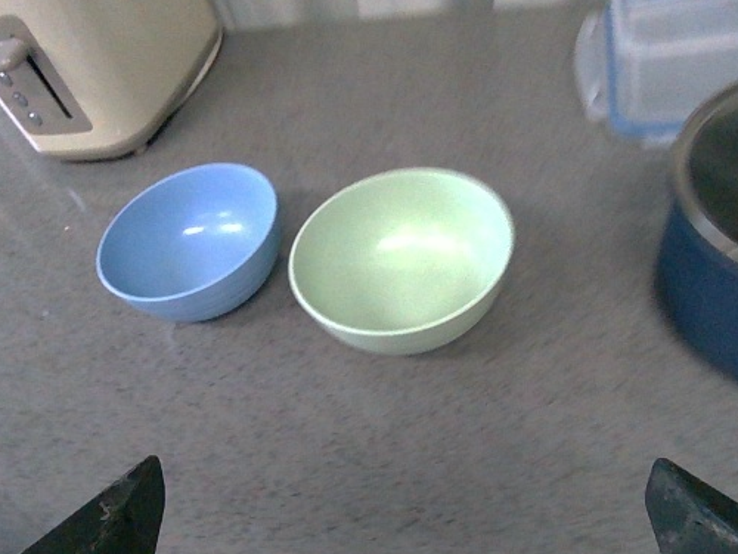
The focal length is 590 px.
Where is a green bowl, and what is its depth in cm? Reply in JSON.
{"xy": [399, 260], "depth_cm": 39.8}
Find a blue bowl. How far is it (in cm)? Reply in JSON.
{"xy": [189, 251], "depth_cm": 45.0}
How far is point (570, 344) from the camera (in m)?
0.34
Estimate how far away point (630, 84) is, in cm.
40.8
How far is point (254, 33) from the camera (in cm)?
69.2
